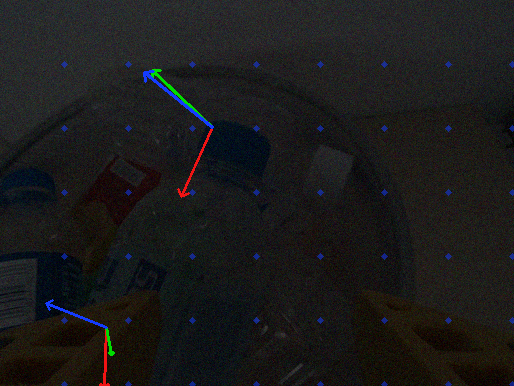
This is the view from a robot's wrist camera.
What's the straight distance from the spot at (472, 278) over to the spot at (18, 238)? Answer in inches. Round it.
18 in or so.
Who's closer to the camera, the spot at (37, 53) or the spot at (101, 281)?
That's the spot at (101, 281).
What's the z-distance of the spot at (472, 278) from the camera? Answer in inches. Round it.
15 in.
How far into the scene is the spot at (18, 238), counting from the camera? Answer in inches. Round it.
Roughly 7 in.
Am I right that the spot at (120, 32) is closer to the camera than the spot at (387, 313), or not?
No.
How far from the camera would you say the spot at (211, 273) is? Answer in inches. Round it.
4 in or so.
